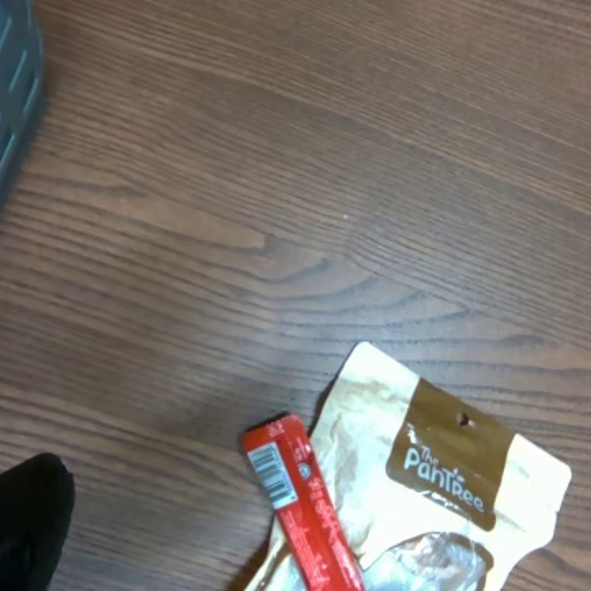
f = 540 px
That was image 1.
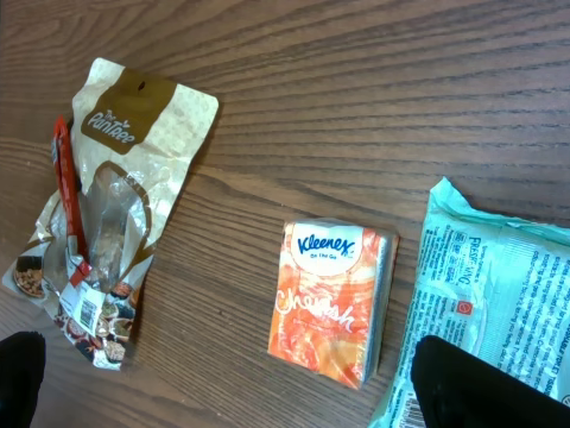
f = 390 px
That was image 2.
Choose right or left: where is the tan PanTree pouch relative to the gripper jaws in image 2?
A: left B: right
A
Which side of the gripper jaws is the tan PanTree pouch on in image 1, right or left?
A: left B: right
B
